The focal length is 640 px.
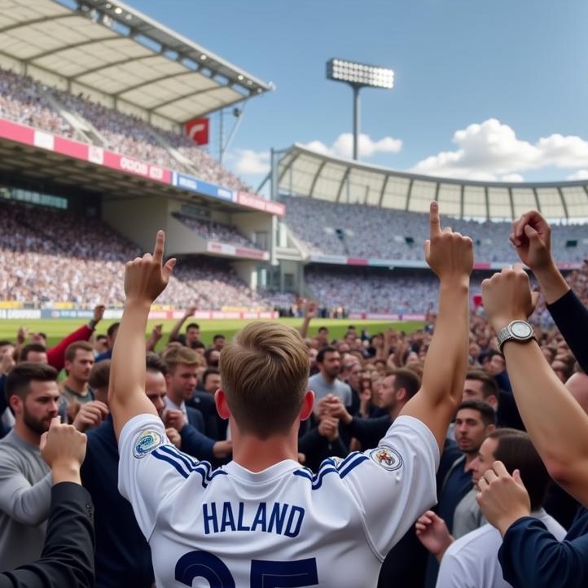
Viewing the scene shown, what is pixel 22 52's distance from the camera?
126ft

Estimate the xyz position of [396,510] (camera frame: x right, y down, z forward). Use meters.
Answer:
(0.25, 0.53, 1.57)

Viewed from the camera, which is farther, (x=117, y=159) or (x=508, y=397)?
(x=117, y=159)

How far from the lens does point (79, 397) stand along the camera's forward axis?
5.91 m

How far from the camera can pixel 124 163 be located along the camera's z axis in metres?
38.7

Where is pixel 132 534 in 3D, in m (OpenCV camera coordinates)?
(-0.82, 1.22, 3.14)

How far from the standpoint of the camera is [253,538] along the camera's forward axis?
4.95 ft

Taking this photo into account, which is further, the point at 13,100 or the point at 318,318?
the point at 318,318

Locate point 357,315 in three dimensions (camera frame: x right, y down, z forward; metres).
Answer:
(5.91, 2.06, 60.61)

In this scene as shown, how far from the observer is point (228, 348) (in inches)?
68.2

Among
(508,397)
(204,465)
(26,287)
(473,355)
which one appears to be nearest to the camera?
(204,465)

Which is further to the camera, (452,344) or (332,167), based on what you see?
(332,167)

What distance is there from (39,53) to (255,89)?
15310 mm

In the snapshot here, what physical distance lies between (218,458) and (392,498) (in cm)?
293

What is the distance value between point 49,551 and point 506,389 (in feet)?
20.8

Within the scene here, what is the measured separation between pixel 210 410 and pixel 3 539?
3.24m

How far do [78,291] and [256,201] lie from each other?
21394 mm

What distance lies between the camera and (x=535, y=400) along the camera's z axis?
1562 mm

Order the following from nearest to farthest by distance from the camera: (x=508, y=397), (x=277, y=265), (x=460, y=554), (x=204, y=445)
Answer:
(x=460, y=554) < (x=204, y=445) < (x=508, y=397) < (x=277, y=265)

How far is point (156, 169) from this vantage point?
41.2 metres

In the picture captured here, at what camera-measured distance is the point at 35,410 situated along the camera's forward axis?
349 centimetres

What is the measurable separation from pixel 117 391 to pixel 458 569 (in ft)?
4.54

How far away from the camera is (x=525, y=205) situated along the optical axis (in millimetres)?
75884
